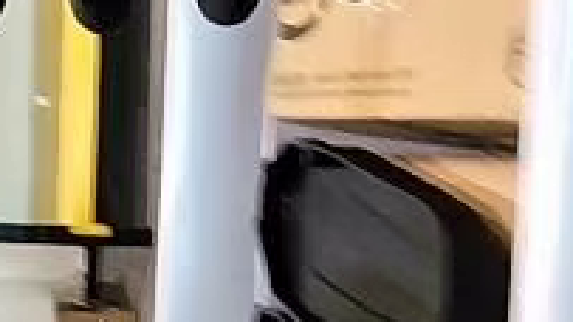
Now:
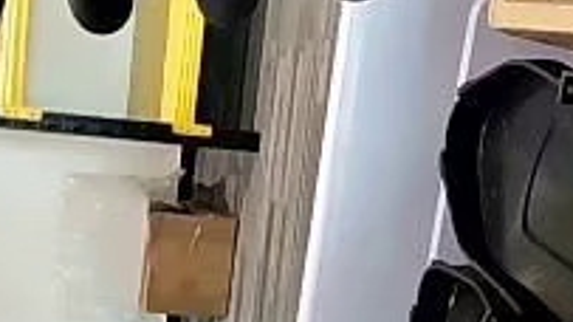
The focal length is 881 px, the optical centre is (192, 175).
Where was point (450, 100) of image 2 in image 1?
[259, 176]
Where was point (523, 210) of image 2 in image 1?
[308, 254]
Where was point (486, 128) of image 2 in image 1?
[286, 196]
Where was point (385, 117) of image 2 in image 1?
[206, 193]
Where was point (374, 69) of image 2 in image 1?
[193, 155]
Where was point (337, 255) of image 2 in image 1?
[180, 309]
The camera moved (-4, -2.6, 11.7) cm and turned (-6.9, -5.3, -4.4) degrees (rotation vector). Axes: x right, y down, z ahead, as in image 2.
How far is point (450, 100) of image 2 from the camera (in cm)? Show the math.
Same point in image 1: (259, 176)
Lens distortion: small
Corrected for the turn = (259, 176) rotated by (6.9, 5.3, 4.4) degrees = (346, 77)
Parallax in x = 346 - 450 = -104 px
Pixels from centre = 346 - 192 = 154 px
Depth = (focal length × move right - pixels from centre × move ahead) / parallax = (881 × (-4) - 154 × 11.7) / (-104) = (-3524 - 1801.8) / (-104) = -5325.8 / (-104) = 51.2 cm
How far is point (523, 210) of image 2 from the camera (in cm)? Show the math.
Same point in image 1: (308, 254)
Lens distortion: small
Corrected for the turn = (308, 254) rotated by (6.9, 5.3, 4.4) degrees = (389, 160)
Parallax in x = 389 - 523 = -134 px
Pixels from centre = 389 - 192 = 197 px
Depth = (focal length × move right - pixels from centre × move ahead) / parallax = (881 × (-4) - 197 × 11.7) / (-134) = (-3524 - 2304.9) / (-134) = -5828.9 / (-134) = 43.5 cm
